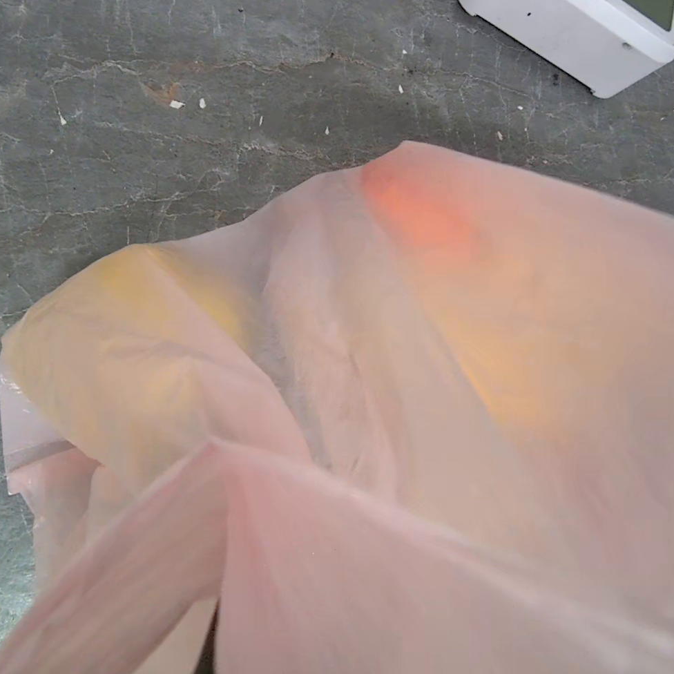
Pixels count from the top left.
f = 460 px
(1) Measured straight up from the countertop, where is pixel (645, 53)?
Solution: approximately 4.3 centimeters
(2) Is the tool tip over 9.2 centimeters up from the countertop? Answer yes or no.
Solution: yes
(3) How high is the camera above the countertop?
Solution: approximately 24.1 centimeters
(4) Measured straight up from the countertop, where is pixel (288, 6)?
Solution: approximately 0.0 centimeters
